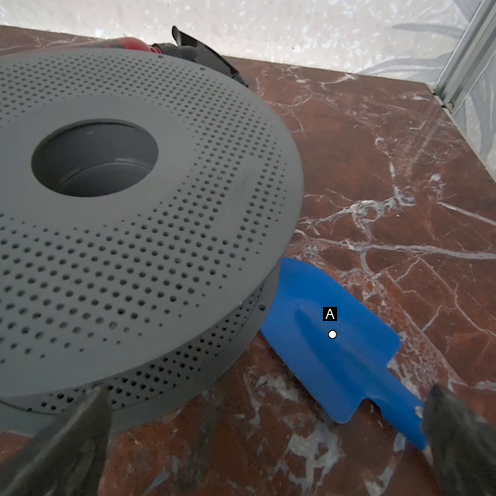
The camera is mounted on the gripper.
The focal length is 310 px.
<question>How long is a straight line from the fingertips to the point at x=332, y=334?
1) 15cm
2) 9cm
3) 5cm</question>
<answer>2</answer>
